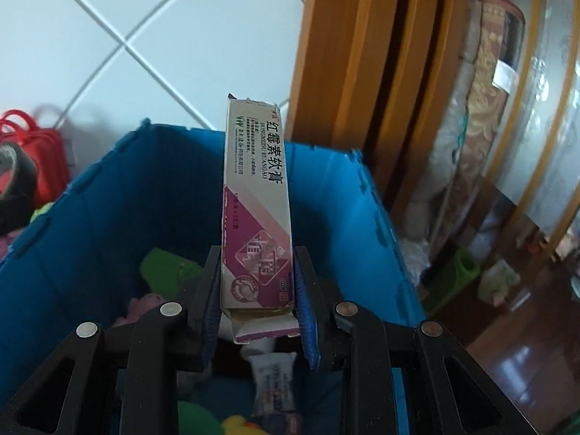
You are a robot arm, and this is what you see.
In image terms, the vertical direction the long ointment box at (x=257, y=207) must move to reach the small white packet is down.
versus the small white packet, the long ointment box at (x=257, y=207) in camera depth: closer
